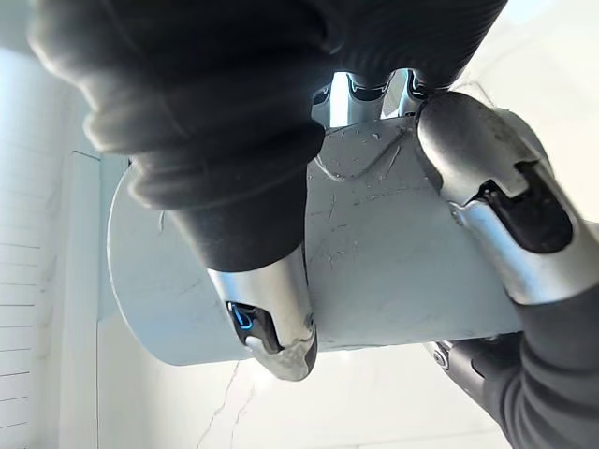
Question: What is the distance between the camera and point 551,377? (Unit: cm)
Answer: 6 cm.

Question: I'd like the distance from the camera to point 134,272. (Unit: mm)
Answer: 92 mm.

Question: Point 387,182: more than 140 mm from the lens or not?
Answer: No.

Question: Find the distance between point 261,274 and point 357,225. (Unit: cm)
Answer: 4 cm.

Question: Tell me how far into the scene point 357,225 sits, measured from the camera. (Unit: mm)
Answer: 83 mm.

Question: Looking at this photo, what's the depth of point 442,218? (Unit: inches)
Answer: 3 in.

